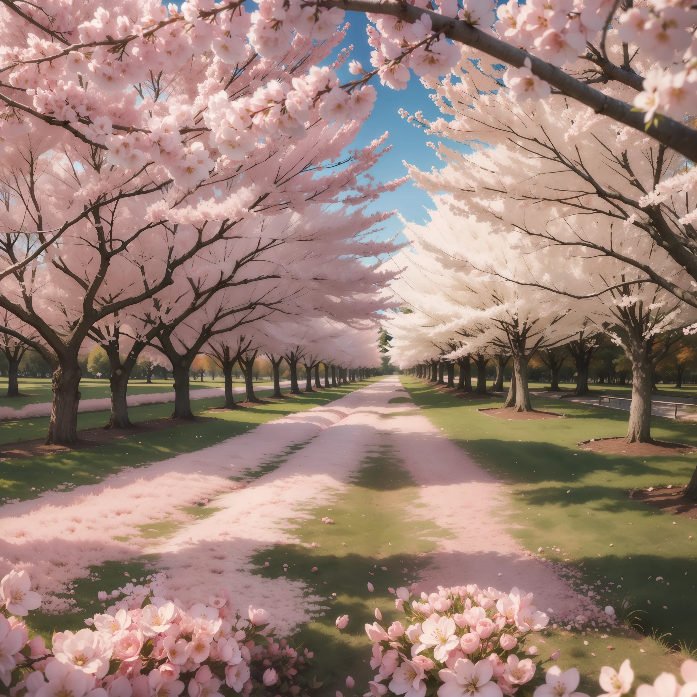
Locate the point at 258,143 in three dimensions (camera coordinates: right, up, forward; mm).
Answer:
(-1972, 4509, 10516)

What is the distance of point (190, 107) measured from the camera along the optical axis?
5.23 metres

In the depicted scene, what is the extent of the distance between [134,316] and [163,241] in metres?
3.23

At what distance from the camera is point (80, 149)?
44.0 ft

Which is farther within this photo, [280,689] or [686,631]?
[686,631]

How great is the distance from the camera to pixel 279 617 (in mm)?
4836

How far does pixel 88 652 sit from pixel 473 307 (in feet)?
71.7

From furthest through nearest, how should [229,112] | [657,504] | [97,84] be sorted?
[657,504], [97,84], [229,112]

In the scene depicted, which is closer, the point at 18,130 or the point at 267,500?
the point at 18,130

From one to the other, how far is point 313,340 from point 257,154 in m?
25.2

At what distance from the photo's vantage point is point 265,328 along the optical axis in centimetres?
3002

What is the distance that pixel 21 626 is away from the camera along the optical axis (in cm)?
220

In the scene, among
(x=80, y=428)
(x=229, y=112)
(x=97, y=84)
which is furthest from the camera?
(x=80, y=428)

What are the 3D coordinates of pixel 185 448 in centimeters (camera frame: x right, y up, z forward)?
(-516, -318, 1515)

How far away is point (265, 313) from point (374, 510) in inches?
566

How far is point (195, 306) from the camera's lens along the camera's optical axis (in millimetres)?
17297

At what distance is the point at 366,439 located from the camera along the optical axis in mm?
17609

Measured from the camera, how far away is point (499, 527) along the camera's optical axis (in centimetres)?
786

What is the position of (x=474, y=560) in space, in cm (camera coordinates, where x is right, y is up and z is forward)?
(170, -285, 643)

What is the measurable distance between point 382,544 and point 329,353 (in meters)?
39.9

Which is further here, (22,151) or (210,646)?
(22,151)

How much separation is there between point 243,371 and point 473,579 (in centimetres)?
3476

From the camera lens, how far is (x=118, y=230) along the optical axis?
1680 cm
